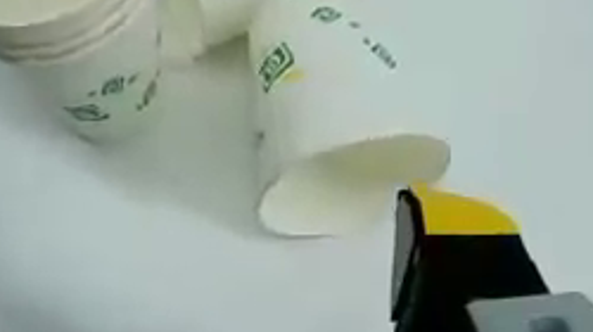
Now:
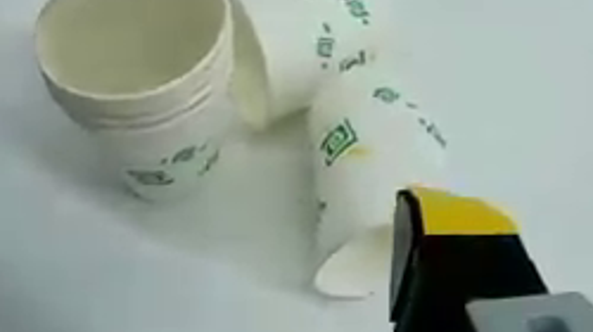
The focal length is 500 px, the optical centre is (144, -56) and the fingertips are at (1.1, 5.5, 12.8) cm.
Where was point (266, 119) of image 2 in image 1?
[203, 46]
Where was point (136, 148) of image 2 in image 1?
[62, 80]
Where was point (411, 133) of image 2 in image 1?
[354, 55]
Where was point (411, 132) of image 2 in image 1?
[354, 53]
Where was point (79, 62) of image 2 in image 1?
out of view
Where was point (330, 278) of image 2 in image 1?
[278, 215]
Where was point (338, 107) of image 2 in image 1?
[275, 30]
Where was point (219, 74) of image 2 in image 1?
out of view
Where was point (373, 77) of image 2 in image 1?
out of view
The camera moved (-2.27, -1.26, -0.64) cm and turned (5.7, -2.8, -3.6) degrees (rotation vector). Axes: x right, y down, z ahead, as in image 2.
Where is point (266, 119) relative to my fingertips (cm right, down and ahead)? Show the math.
In image 1: (203, 46)
Lens distortion: too large to triangulate
Estimated depth ≈ 21.6 cm
Right of the camera ≈ 5.6 cm
Down from the camera ≈ 8.1 cm
From the fingertips = (right, down, depth) - fingertips = (5.6, 8.1, 21.6) - (1.1, 5.5, 12.8) = (4.5, 2.6, 8.8) cm
If I closed now, would that point be between the fingertips? no
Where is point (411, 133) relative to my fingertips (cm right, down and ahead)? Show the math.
In image 1: (354, 55)
Lens distortion: too large to triangulate
Estimated depth ≈ 15.9 cm
Right of the camera ≈ 10.0 cm
Down from the camera ≈ 7.1 cm
From the fingertips = (right, down, depth) - fingertips = (10.0, 7.1, 15.9) - (1.1, 5.5, 12.8) = (8.9, 1.6, 3.1) cm
If I closed now, would that point be between the fingertips? no
